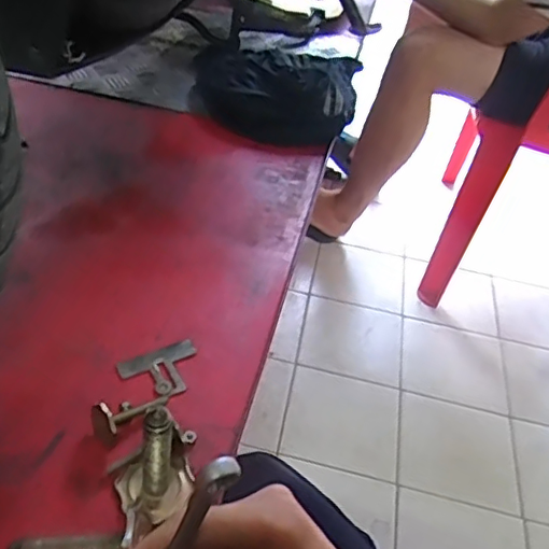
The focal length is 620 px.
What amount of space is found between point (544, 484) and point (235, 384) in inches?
31.18

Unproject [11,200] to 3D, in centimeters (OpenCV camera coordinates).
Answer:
(-17.7, -5.0, 40.6)

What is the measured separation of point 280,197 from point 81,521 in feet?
1.47

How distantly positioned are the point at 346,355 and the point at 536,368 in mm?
392

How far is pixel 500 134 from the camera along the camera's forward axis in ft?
3.91

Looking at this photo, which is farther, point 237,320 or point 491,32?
point 491,32

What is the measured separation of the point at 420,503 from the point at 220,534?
84.9cm

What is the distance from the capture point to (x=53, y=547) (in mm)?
396

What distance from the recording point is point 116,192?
73.4 centimetres

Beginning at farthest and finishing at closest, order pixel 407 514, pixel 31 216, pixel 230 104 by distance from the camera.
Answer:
pixel 407 514 > pixel 230 104 > pixel 31 216

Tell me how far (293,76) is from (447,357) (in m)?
0.69

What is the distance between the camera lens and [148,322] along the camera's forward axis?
578 mm

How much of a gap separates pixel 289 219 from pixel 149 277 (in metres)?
0.20

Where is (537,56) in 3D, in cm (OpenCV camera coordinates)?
(45.2, -37.6, 110.6)

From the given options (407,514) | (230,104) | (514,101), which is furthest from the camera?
(514,101)

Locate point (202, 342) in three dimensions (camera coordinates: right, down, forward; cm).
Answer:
(-6.5, 6.2, 56.3)

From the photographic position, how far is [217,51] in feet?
3.33

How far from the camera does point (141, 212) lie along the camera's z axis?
28.12 inches

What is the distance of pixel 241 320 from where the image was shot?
595 mm

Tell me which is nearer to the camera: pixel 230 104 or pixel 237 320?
pixel 237 320

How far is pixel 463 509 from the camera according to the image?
3.431ft

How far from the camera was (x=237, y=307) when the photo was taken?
61.0cm

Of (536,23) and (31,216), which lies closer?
(31,216)
